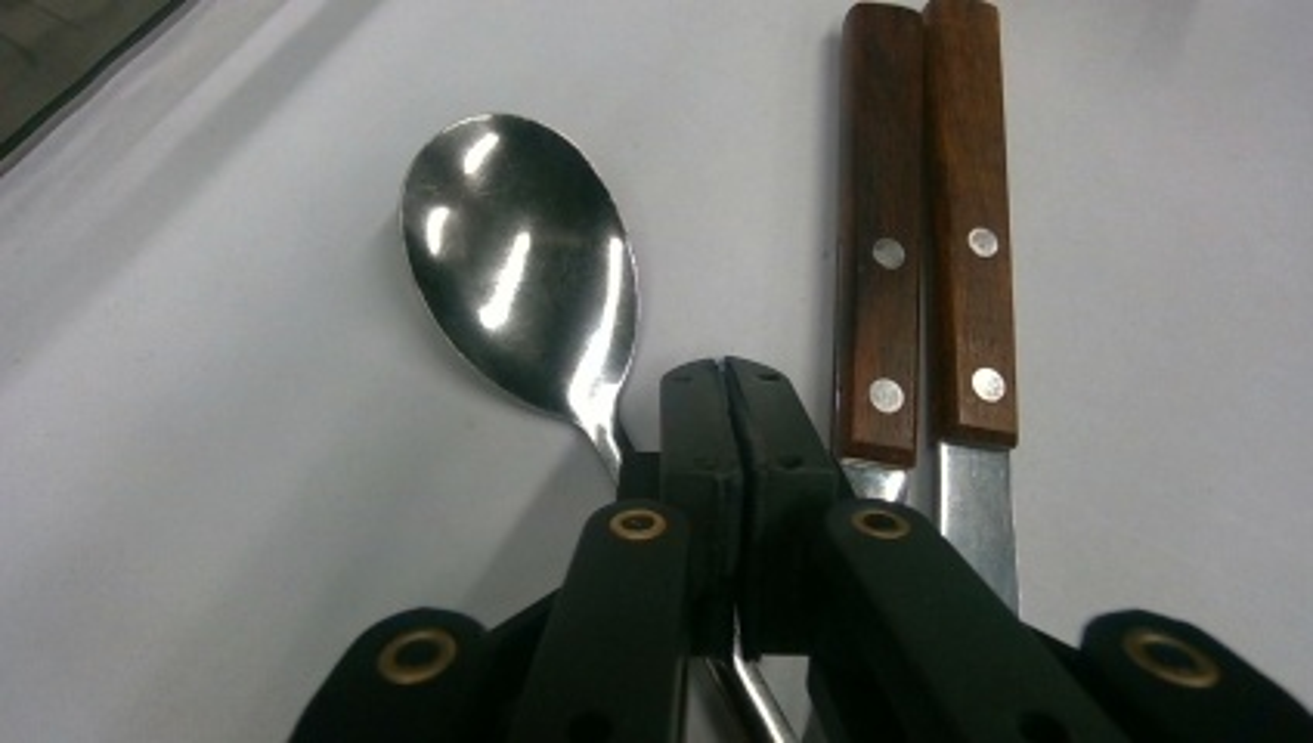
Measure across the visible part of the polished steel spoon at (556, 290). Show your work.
Real size: about 2.8 cm
Opposite edges: (453, 343), (630, 254)
Size in the image = sqrt((630 - 453)^2 + (343 - 254)^2) = 198 px
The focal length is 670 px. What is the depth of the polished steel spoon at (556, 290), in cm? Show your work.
Depth = focal length * real size / size in the image = 670 * 2.8 / 198 = 9.5 cm
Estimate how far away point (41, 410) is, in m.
0.106
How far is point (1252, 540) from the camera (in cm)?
11.9
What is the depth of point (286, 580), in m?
0.101
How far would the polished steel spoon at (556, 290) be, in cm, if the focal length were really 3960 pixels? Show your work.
Depth = focal length * real size / size in the image = 3960 * 2.8 / 198 = 56.0 cm
